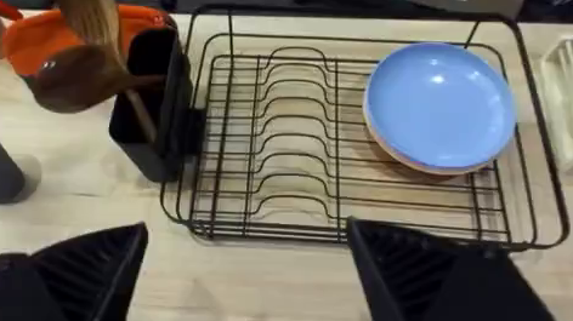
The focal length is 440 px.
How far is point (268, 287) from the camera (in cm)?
50.4
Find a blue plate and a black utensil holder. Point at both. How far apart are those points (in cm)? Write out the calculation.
Blue plate: pixel (438, 98), depth ≈ 56.2 cm
Black utensil holder: pixel (155, 56), depth ≈ 53.8 cm
Offset across the image ≈ 35.6 cm
Depth offset = 56.2 − 53.8 = 2.4 cm
Distance = √(offset across the image² + depth offset²) = √(35.6² + 2.4²) = 35.7 cm
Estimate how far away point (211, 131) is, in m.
0.591
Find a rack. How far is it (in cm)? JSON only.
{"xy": [290, 171], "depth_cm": 56.3}
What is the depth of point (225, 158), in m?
0.573
